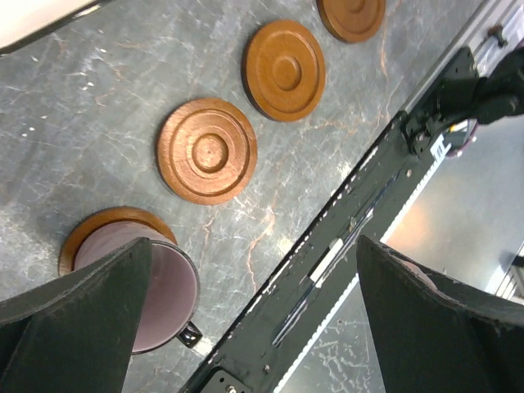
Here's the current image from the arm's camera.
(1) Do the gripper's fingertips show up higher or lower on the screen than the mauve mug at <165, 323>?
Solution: The gripper's fingertips are higher in the 2D image.
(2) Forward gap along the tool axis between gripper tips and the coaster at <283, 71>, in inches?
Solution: Estimated 11.1in.
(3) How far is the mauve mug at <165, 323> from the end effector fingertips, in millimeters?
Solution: About 182mm.
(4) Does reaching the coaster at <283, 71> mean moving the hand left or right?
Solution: The coaster at <283, 71>? right.
